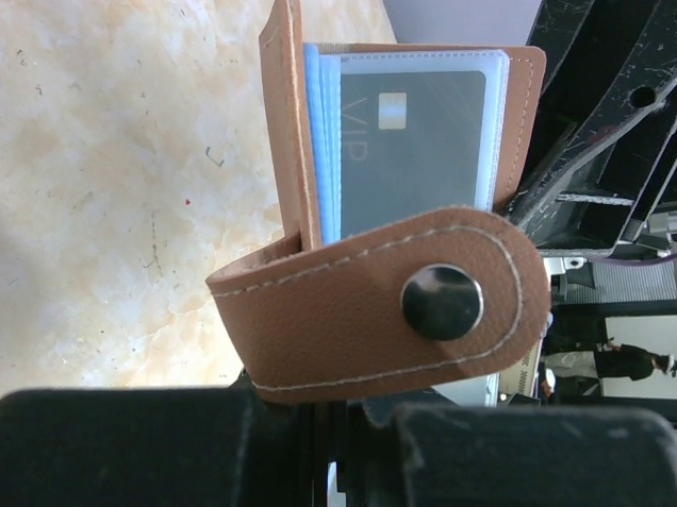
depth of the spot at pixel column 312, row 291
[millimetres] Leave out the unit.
62

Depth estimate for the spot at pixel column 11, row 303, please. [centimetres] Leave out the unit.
17.6

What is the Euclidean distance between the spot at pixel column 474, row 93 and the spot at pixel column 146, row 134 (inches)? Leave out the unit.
6.9

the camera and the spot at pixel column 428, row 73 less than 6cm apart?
no

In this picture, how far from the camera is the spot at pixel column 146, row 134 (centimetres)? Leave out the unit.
24.0

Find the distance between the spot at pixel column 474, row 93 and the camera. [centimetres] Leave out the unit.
13.9

